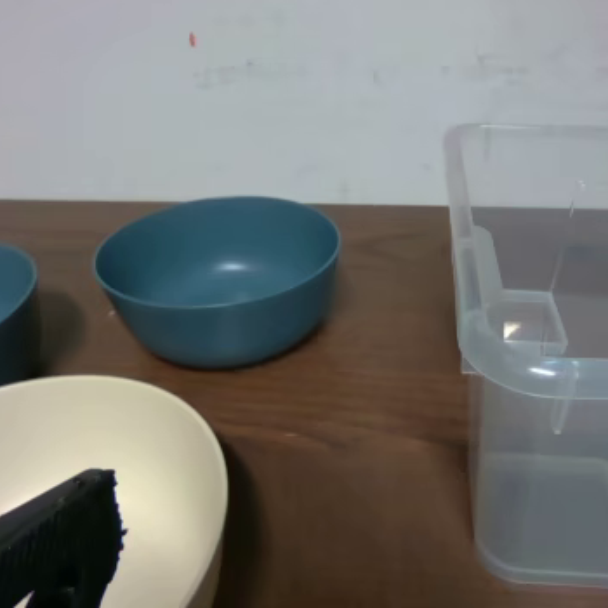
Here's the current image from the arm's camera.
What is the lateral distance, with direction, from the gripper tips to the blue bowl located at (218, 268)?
left 0.133 m
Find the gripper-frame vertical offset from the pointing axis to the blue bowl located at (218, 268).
down 0.116 m
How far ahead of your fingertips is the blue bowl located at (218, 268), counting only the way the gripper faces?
0.364 m
